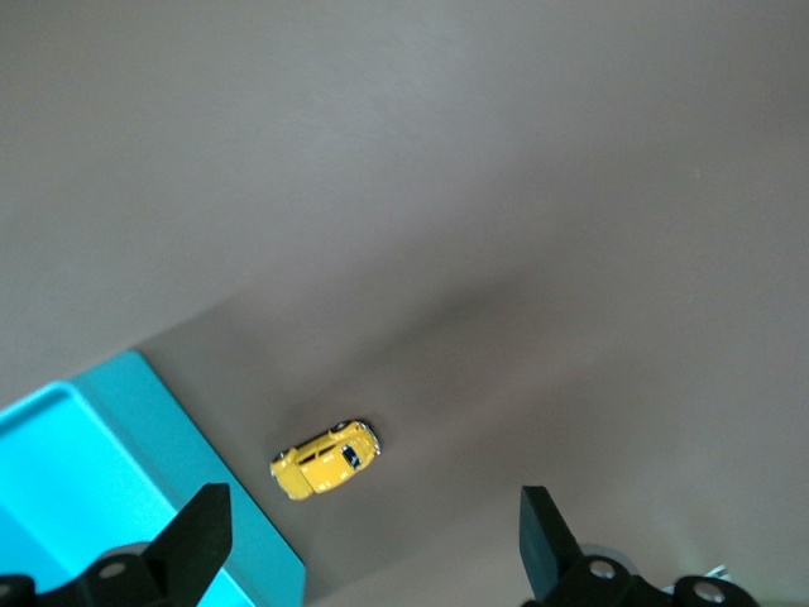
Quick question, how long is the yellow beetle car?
108 millimetres.

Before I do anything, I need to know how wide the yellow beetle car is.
52 millimetres.

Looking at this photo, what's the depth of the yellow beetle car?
463 millimetres.

